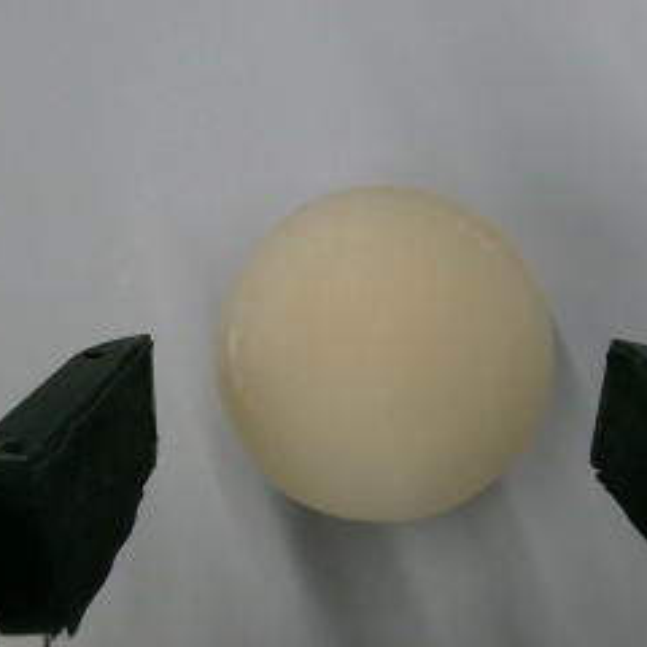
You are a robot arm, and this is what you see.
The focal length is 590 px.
need width of the cream-coloured ball at column 384, row 343
Answer in centimeters. A rough figure will do.
Answer:
6 cm
Range to the cream-coloured ball at column 384, row 343? Answer in centimeters. A rough figure will do.
Answer:
11 cm
